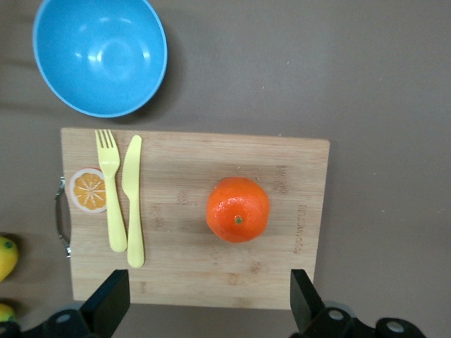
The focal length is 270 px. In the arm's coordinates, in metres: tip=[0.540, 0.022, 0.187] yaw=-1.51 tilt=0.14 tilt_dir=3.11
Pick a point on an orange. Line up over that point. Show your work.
Orange: at (239, 209)
Where the gripper would land: (220, 200)
Offset right in the picture ≈ 0.021 m
Offset up in the picture ≈ -0.008 m
Picture right, in the arm's axes = (cos(yaw), sin(yaw)) = (cos(-1.51), sin(-1.51)) = (0.061, -0.998)
Picture up, in the arm's axes = (-sin(yaw), cos(yaw)) = (0.998, 0.061)
Move = offset right * picture right + offset up * picture up = 0.021 * (0.061, -0.998) + (-0.008) * (0.998, 0.061) = (-0.007, -0.021) m
Goal = tip + move = (0.540, 0.022) + (-0.007, -0.021) = (0.533, 0.001) m
Distance to move = sqrt((-0.007)^2 + (-0.021)^2) = 0.022 m
Lined up to begin with (within 0.02 m)? 0.022 >= 0.02, so no
